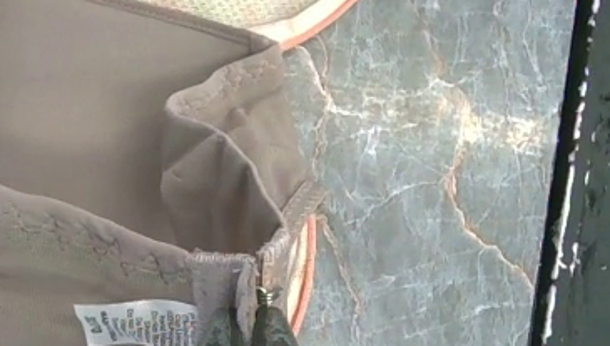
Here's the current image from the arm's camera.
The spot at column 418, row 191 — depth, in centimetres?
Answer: 33.0
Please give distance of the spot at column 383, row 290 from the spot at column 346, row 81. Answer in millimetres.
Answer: 94
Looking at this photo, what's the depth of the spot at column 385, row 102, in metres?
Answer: 0.330
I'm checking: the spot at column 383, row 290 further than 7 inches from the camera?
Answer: Yes.
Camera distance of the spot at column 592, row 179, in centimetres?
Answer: 34.9
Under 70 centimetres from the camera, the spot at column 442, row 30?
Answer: Yes.
